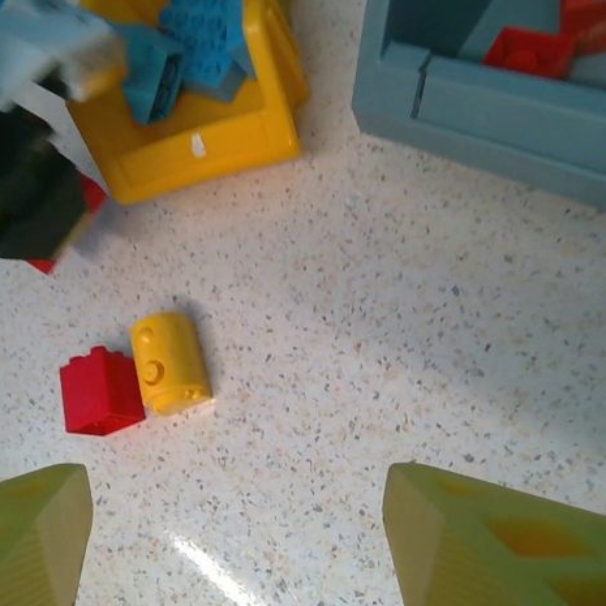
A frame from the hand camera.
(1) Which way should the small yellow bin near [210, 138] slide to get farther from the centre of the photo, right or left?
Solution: Left
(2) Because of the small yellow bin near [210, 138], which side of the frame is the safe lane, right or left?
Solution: Right
